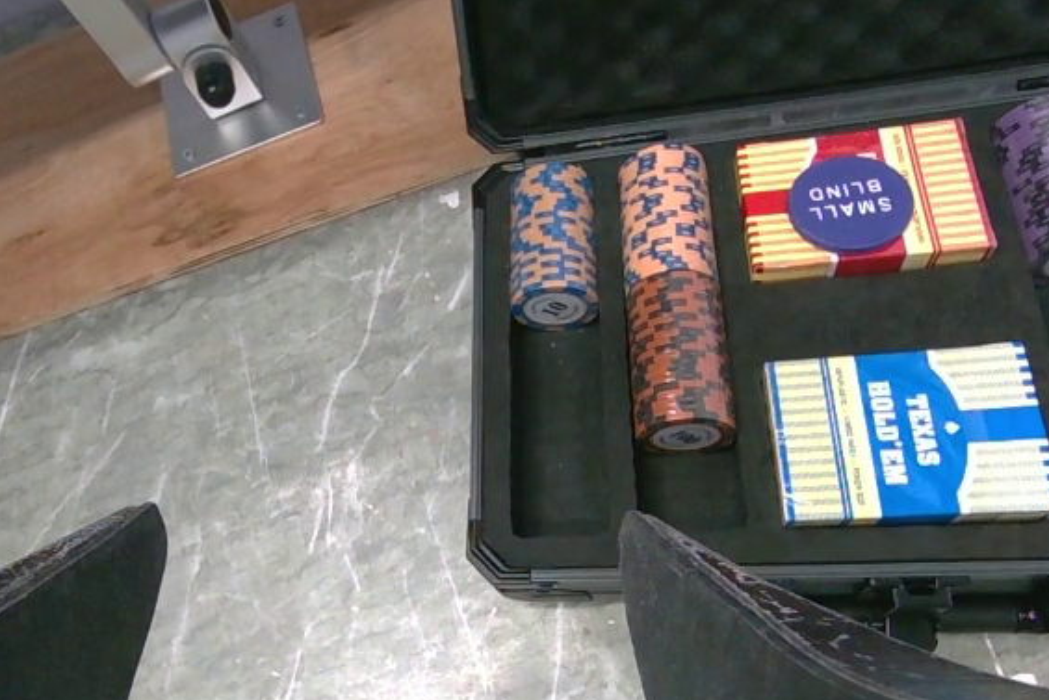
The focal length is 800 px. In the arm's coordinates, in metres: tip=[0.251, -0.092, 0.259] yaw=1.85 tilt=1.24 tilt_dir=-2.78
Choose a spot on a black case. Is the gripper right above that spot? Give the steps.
Black case: pixel (710, 65)
Going straight down, the gripper lands at: (526, 643)
Error right in the image ≈ 0.103 m
Error up in the image ≈ 0.257 m
Image right, in the arm's axes = (cos(yaw), sin(yaw)) = (cos(1.85), sin(1.85)) = (-0.276, 0.961)
Image up, in the arm's axes = (-sin(yaw), cos(yaw)) = (-0.961, -0.276)
Move = error right * image right + error up * image up = 0.103 * (-0.276, 0.961) + 0.257 * (-0.961, -0.276) = (-0.275, 0.028) m
Target = tip + move = (0.251, -0.092) + (-0.275, 0.028) = (-0.024, -0.064) m
Length of the move = sqrt((-0.275)^2 + 0.028^2) = 0.276 m
Lined up (within 0.02 m)? 0.276 >= 0.02, so no
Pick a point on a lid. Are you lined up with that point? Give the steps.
Lid: pixel (589, 56)
Going straight down, the gripper lands at: (526, 643)
Error right in the image ≈ 0.048 m
Error up in the image ≈ 0.268 m
Image right, in the arm's axes = (cos(yaw), sin(yaw)) = (cos(1.85), sin(1.85)) = (-0.276, 0.961)
Image up, in the arm's axes = (-sin(yaw), cos(yaw)) = (-0.961, -0.276)
Move = error right * image right + error up * image up = 0.048 * (-0.276, 0.961) + 0.268 * (-0.961, -0.276) = (-0.271, -0.028) m
Target = tip + move = (0.251, -0.092) + (-0.271, -0.028) = (-0.020, -0.120) m
Length of the move = sqrt((-0.271)^2 + (-0.028)^2) = 0.272 m
Lined up (within 0.02 m)? 0.272 >= 0.02, so no
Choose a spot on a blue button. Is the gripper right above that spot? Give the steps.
Blue button: pixel (853, 201)
Going straight down, the gripper lands at: (526, 643)
Error right in the image ≈ 0.149 m
Error up in the image ≈ 0.168 m
Image right, in the arm's axes = (cos(yaw), sin(yaw)) = (cos(1.85), sin(1.85)) = (-0.276, 0.961)
Image up, in the arm's axes = (-sin(yaw), cos(yaw)) = (-0.961, -0.276)
Move = error right * image right + error up * image up = 0.149 * (-0.276, 0.961) + 0.168 * (-0.961, -0.276) = (-0.203, 0.097) m
Target = tip + move = (0.251, -0.092) + (-0.203, 0.097) = (0.048, 0.005) m
Length of the move = sqrt((-0.203)^2 + 0.097^2) = 0.225 m
Lined up (within 0.02 m)? 0.225 >= 0.02, so no
